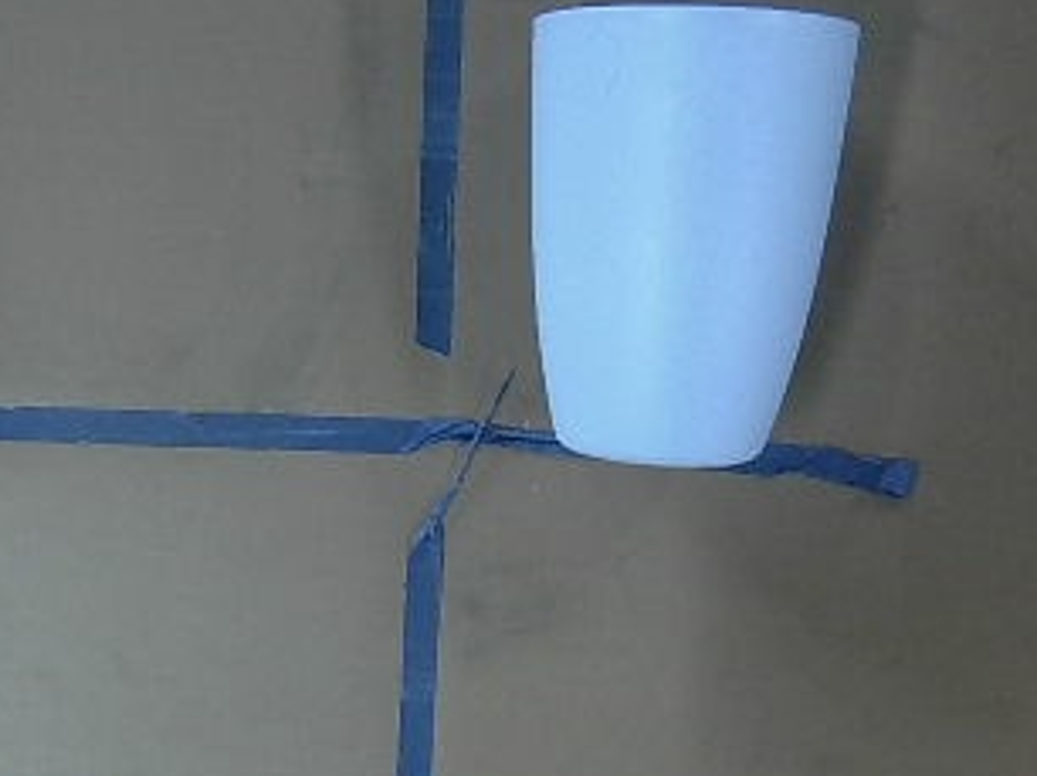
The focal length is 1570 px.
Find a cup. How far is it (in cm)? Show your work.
Location: (689, 123)
Opposite edges: (681, 466), (697, 8)
Apparent span = sqrt((697 - 681)^2 + (466 - 8)^2) = 458 px
Real span: about 10.6 cm
Distance from the camera = focal length * real span / apparent span = 1570 * 10.6 / 458 = 36.3 cm
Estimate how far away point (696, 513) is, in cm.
44.0
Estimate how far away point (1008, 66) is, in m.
0.423
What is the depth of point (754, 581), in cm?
44.2
